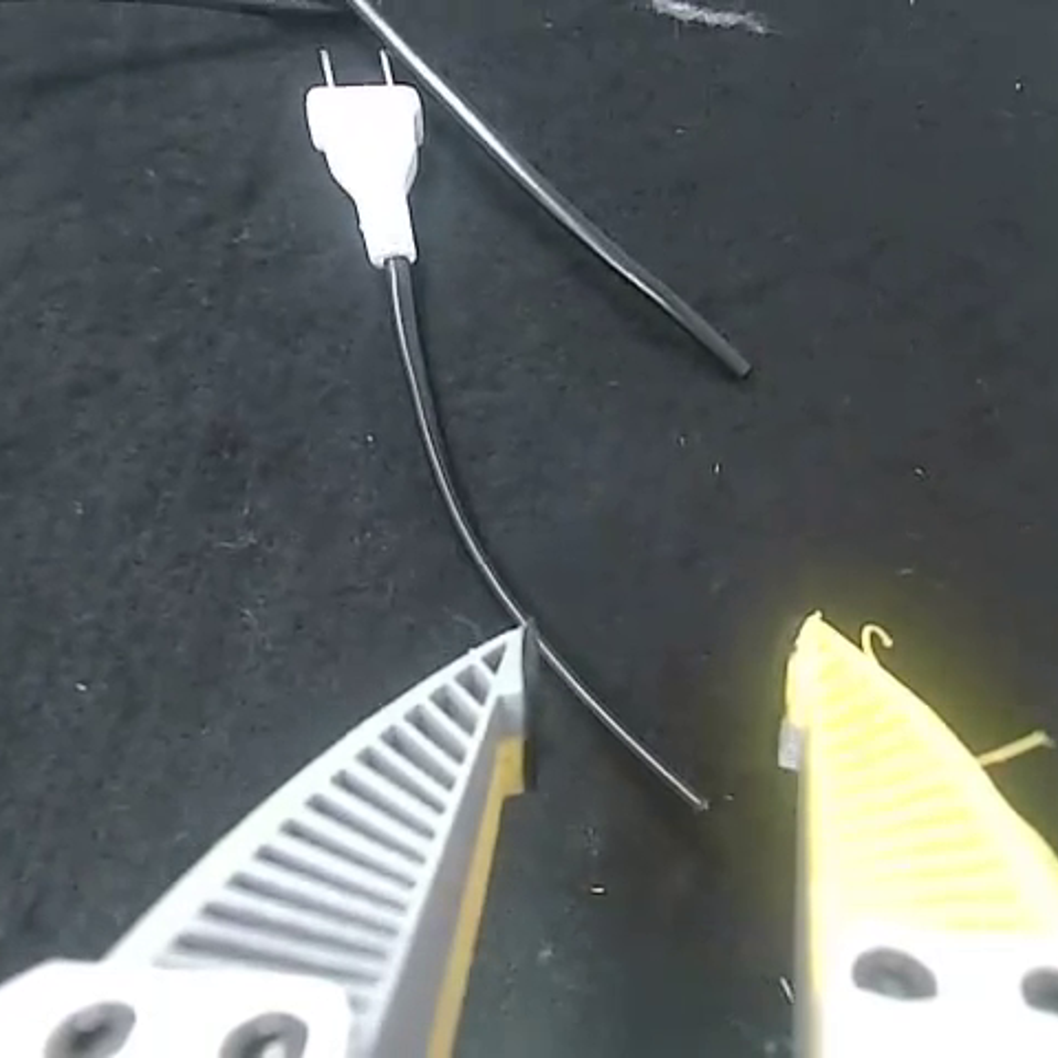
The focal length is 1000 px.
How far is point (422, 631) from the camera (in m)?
0.181
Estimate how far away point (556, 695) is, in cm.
18.1
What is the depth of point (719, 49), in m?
0.249
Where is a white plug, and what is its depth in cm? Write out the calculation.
Position in the image: (366, 126)
Edges: (327, 158), (417, 158)
Span in pixels = 417 - 327 = 90 px
Physical span ~ 1.8 cm
Depth = focal length * physical span / span in pixels = 1000 * 1.8 / 90 = 20.0 cm
